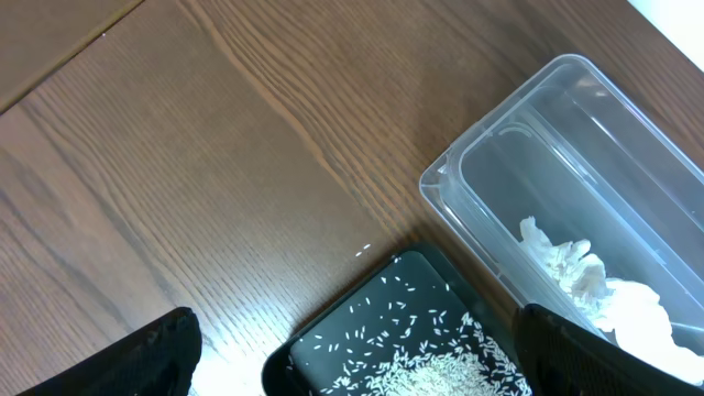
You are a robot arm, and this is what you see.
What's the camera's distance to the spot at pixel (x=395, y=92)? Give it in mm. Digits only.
358
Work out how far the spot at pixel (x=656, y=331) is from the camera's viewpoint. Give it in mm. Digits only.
292
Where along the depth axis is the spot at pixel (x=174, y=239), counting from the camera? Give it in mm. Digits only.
346
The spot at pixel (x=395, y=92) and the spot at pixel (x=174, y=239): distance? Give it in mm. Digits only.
261
